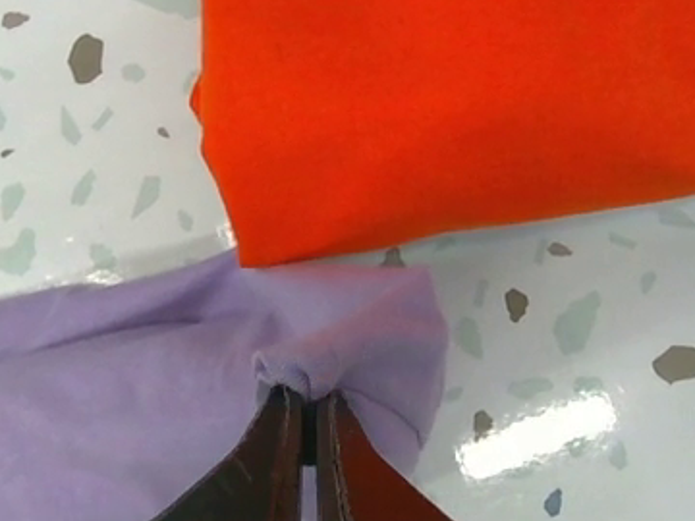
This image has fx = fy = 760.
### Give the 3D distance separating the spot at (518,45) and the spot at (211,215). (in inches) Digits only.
5.4

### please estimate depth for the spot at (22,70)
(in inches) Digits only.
11.7

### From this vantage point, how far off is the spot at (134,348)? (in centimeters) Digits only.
27.8

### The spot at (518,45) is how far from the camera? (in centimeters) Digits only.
21.1

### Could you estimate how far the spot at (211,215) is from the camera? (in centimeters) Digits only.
29.6

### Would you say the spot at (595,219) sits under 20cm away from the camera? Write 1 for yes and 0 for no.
0

